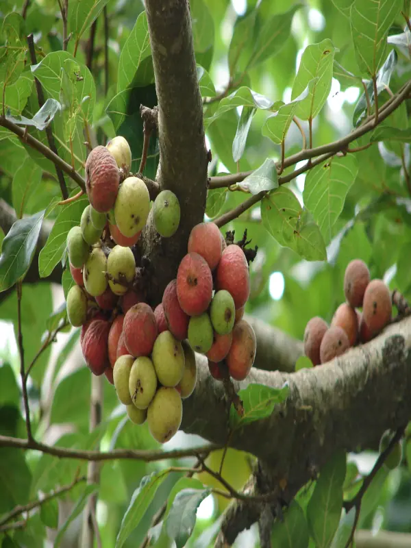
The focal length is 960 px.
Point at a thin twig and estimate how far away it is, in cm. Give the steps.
Position in the image: (48, 128)
Edge pixels: (27, 36), (64, 198)
Span in pixels = √((64 - 27)² + (198 - 36)²) = 166 px
True span ≈ 12.8 cm
Distance from the camera = focal length · true span / span in pixels = 960 · 12.8 / 166 = 74.0 cm
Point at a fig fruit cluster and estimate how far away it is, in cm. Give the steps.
Position in the image: (212, 303)
Edge pixels: (198, 224), (223, 377)
Span in pixels = √((223 - 198)² + (377 - 224)²) = 155 px
True span ≈ 10.5 cm
Distance from the camera = focal length · true span / span in pixels = 960 · 10.5 / 155 = 65.0 cm
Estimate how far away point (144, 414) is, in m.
0.66
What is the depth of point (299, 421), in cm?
83.6
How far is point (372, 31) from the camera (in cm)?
73.6
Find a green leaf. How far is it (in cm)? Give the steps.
Position in the image: (329, 190)
Edge pixels: (325, 242), (340, 157)
Span in pixels = √((340 - 325)² + (242 - 157)²) = 86 px
True span ≈ 7.3 cm
Distance from the camera = focal length · true span / span in pixels = 960 · 7.3 / 86 = 81.5 cm
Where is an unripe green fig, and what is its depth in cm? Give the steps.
Position in the image: (131, 206)
Edge pixels: (128, 237), (135, 177)
Span in pixels = √((135 - 128)² + (237 - 177)²) = 60 px
True span ≈ 3.9 cm
Distance from the camera = focal length · true span / span in pixels = 960 · 3.9 / 60 = 62.4 cm
